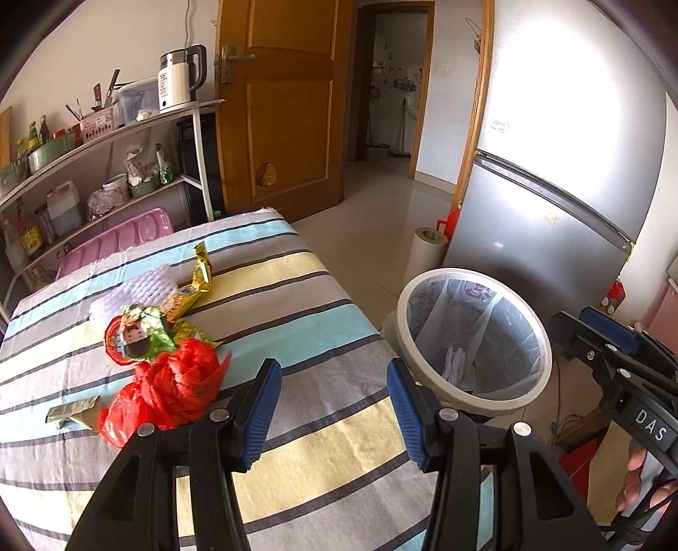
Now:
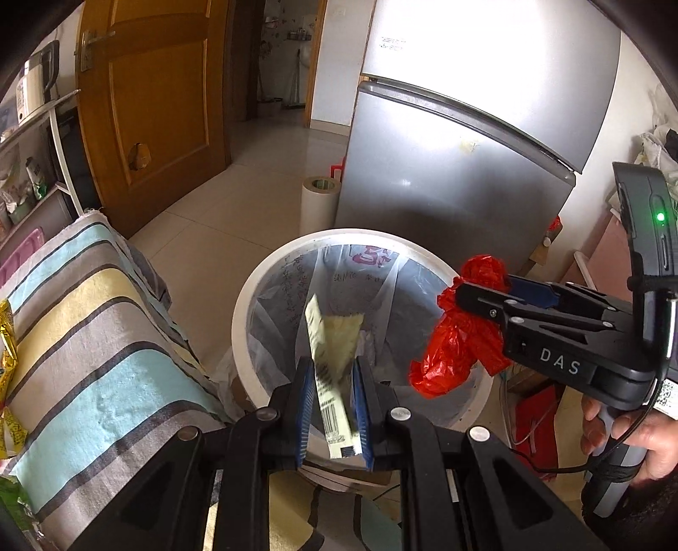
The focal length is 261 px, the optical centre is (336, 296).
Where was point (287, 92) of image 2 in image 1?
[393, 139]
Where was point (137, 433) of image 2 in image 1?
[350, 346]
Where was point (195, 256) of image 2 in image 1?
hidden
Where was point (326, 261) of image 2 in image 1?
[449, 289]
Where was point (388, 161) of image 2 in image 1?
[491, 224]
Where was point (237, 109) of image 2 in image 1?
[347, 150]
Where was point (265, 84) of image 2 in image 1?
[373, 129]
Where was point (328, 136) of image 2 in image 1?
[430, 190]
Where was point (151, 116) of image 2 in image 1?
[280, 142]
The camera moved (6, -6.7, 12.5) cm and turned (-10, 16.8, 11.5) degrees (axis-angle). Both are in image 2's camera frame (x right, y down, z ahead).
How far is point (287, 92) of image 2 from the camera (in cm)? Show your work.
Match in image 1: (393, 139)
Lens distortion: too large to triangulate
Estimated depth ≈ 247.4 cm
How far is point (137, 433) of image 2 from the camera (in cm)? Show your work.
Match in image 1: (350, 346)
Lens distortion: too large to triangulate
Estimated depth ≈ 9.6 cm
